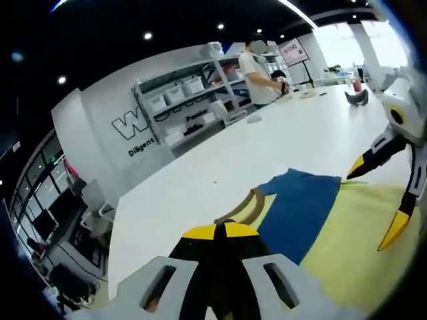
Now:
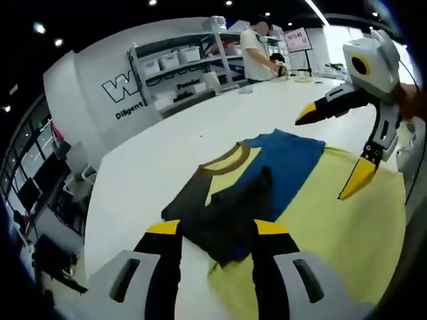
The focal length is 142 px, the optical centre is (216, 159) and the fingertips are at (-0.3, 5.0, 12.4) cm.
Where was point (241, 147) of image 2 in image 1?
[255, 195]
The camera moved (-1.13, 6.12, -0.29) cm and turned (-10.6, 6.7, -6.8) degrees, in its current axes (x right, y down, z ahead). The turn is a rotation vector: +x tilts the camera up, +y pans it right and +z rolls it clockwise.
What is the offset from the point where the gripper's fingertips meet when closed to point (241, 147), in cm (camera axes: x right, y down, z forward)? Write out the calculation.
Same point in image 1: (255, 195)
Lens distortion: too large to triangulate
Estimated depth: about 34.6 cm
Right of the camera = (x - centre x) * depth / focal length = (241 - 216) * 34.6 / 142 = 6.1 cm
Down from the camera = (y - centre y) * depth / focal length = (147 - 159) * 34.6 / 142 = -2.9 cm
Offset = (right, down, depth) - fingertips = (6.1, -2.9, 34.6) - (-0.3, 5.0, 12.4) = (6.4, -7.9, 22.2) cm
If I closed now, would that point be between the fingertips? no
